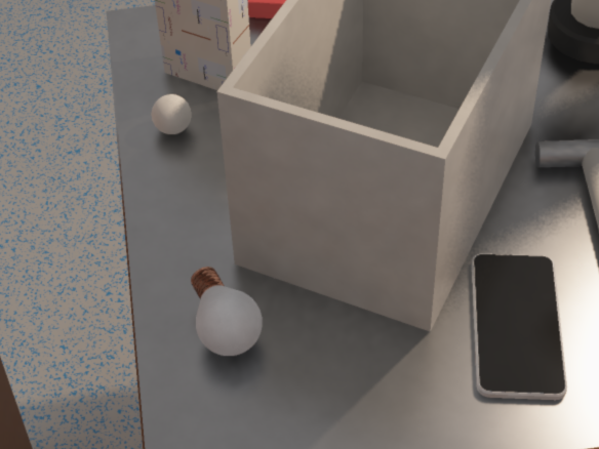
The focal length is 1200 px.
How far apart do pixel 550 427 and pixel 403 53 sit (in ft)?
1.45

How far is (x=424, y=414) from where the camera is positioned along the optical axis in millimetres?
1036

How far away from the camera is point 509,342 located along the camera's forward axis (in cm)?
107.4

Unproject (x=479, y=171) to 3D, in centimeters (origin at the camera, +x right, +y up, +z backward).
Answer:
(16.2, 4.7, -108.1)

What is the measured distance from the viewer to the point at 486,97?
1.01 metres

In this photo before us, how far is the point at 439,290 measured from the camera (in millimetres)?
1076

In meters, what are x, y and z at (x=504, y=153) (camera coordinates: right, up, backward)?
(0.199, 0.069, -1.172)

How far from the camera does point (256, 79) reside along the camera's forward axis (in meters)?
1.04

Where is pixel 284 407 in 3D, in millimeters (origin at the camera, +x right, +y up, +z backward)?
(-13, -159, -1044)

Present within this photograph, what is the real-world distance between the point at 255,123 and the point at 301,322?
0.21m

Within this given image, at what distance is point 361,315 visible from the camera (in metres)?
1.11

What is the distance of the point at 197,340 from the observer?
1095mm

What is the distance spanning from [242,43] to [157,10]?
0.319 feet

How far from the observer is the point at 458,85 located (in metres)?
1.27

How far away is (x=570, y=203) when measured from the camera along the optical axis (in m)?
1.20
